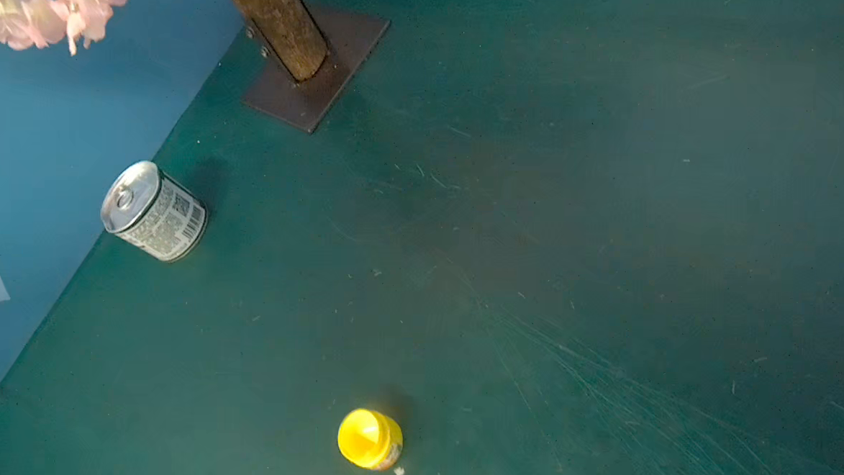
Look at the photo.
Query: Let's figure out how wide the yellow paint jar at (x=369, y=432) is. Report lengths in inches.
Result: The yellow paint jar at (x=369, y=432): about 1.7in.
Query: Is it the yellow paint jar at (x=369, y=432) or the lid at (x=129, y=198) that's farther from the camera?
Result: It's the lid.
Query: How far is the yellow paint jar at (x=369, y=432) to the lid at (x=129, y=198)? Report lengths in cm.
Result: Estimated: 35.0cm.
